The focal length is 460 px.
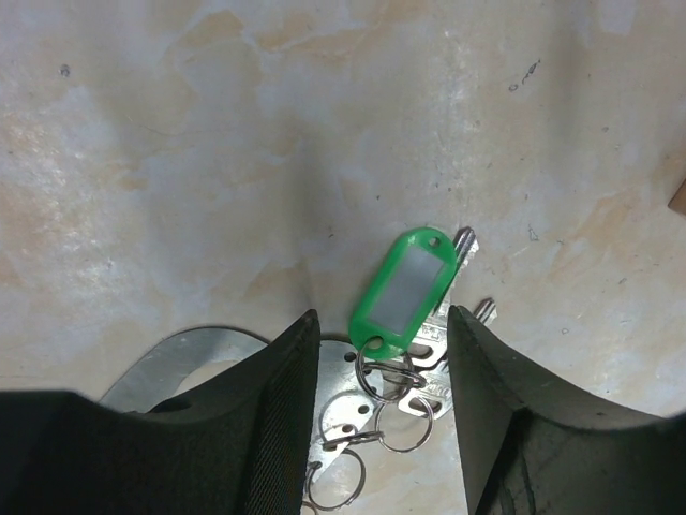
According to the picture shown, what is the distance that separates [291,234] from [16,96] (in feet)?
0.241

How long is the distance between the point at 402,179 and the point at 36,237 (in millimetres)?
101

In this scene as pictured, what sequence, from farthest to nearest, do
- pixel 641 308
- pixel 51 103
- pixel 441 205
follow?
pixel 641 308 > pixel 441 205 > pixel 51 103

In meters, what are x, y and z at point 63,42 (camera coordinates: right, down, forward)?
(-0.065, -0.050, 0.113)

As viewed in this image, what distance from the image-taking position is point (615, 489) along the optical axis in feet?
0.141

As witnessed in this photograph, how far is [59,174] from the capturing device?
0.125m

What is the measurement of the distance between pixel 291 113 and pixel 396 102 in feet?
0.096

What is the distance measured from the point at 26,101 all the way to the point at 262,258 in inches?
2.70

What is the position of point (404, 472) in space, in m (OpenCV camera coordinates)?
(0.026, 0.090, 0.191)

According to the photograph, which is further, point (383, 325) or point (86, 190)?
point (383, 325)

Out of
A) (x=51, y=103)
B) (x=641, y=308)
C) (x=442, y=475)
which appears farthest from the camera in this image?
(x=442, y=475)

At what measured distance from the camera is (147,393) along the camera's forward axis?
156 millimetres

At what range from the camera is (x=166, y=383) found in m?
0.155

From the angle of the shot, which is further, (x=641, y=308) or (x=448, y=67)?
(x=641, y=308)

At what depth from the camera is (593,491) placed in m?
0.048

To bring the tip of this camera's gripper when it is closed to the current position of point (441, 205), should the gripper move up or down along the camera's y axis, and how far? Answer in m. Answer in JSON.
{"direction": "up", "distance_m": 0.036}

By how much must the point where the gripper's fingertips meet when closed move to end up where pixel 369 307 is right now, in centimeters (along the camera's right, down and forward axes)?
(-0.5, -0.3, 0.3)

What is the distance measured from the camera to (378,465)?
18.6 cm

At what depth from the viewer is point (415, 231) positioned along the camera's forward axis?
0.475 feet

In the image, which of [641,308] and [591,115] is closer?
[591,115]

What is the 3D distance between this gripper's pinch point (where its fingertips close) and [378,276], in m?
0.013

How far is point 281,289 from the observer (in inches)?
5.80

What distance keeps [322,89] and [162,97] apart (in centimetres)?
4.0

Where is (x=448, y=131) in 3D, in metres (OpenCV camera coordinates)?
(0.031, -0.037, 0.134)

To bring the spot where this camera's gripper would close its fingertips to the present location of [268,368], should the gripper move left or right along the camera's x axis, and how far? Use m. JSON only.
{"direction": "left", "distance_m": 0.029}

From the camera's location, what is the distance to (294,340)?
0.372 feet

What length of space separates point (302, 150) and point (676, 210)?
13.1 cm
